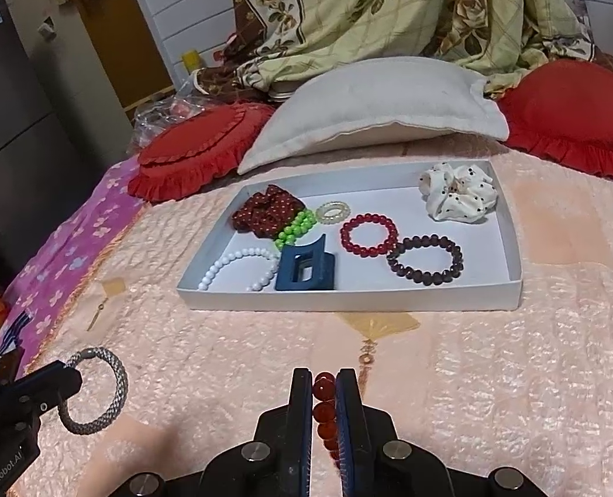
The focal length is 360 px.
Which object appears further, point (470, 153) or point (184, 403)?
point (470, 153)

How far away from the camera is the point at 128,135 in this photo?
1.580 metres

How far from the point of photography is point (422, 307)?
28.6 centimetres

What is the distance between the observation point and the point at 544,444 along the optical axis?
0.561 ft

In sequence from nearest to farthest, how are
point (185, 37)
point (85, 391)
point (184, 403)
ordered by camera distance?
point (184, 403) → point (85, 391) → point (185, 37)

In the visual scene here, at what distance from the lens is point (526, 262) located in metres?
0.294

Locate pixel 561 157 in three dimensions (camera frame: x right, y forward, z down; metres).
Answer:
(0.345, 0.394, -0.136)

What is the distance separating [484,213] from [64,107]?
6.637ft

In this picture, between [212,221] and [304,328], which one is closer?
[304,328]

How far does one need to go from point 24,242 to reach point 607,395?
1.686 m

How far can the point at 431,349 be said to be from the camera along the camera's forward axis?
0.260 metres

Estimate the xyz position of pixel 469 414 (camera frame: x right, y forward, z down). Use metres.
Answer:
(0.112, 0.209, 0.111)

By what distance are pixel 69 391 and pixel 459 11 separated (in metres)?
1.074

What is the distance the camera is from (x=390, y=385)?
0.809ft

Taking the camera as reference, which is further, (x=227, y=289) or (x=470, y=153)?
(x=470, y=153)

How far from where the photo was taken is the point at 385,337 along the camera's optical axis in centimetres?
28.2

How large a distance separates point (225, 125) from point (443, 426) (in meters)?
0.605

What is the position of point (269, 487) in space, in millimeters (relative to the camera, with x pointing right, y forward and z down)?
(-9, 67, 53)

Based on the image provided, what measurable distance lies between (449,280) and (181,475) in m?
0.282

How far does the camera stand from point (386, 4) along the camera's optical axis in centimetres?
79.1

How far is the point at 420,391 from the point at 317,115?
435 mm

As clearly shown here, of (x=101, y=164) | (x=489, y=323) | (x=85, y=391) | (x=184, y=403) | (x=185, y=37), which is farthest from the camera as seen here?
(x=101, y=164)

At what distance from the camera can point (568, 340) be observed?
0.221m
